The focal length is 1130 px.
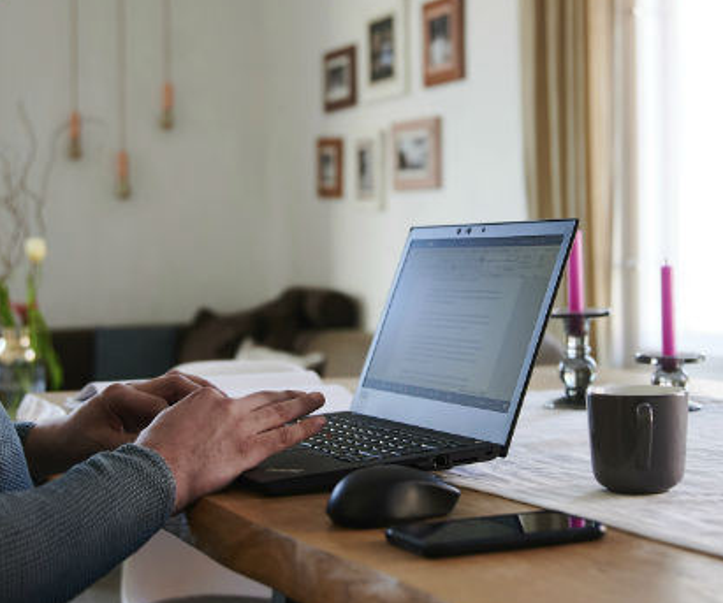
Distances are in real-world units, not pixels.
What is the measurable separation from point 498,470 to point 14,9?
15.8ft

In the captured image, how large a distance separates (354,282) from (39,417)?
3.45m

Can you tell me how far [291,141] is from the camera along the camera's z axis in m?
5.67

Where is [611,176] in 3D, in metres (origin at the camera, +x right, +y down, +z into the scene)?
(0.81, -0.40, 3.67)

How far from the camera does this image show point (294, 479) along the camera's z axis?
101cm

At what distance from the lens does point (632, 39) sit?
3.67m

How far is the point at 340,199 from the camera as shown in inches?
204

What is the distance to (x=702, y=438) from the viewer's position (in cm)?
129

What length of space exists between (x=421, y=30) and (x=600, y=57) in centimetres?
102

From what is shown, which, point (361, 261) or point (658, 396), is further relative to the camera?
point (361, 261)

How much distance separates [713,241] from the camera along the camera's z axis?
3.53 meters

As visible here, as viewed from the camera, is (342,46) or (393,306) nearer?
(393,306)

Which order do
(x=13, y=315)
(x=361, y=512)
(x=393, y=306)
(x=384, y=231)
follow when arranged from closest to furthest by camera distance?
(x=361, y=512), (x=393, y=306), (x=13, y=315), (x=384, y=231)

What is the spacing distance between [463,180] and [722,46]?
111 centimetres

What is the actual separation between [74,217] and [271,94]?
122 cm

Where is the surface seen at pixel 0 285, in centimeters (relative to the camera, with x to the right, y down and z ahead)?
(-109, -5, 337)

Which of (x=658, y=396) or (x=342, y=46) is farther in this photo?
(x=342, y=46)

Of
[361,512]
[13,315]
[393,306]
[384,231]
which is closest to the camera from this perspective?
[361,512]

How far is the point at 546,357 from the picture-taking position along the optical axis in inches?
89.3

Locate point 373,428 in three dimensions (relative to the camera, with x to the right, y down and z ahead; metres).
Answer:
(0.01, 0.14, 1.23)

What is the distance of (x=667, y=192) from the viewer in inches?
144

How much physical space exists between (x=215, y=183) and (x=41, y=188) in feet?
2.95

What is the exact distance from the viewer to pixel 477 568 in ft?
2.51
